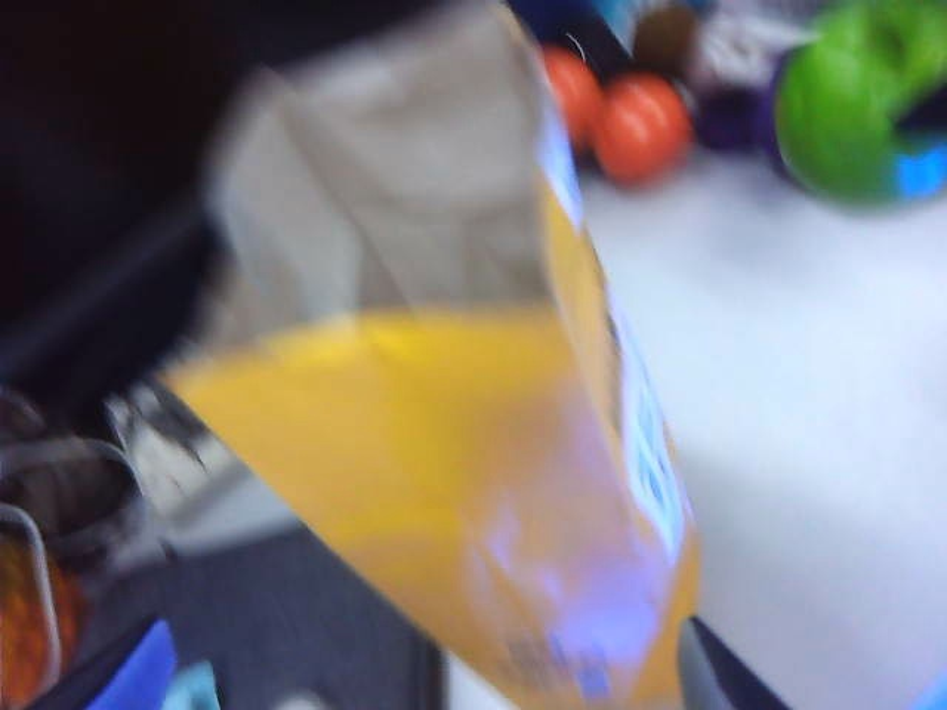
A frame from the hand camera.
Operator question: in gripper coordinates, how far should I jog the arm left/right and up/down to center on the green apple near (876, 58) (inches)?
The in-plane displacement from the gripper axis to the green apple near (876, 58) amounts to 5.6 in right and 2.2 in up.
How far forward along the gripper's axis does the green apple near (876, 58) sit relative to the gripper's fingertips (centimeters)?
19.2 cm from the fingertips.
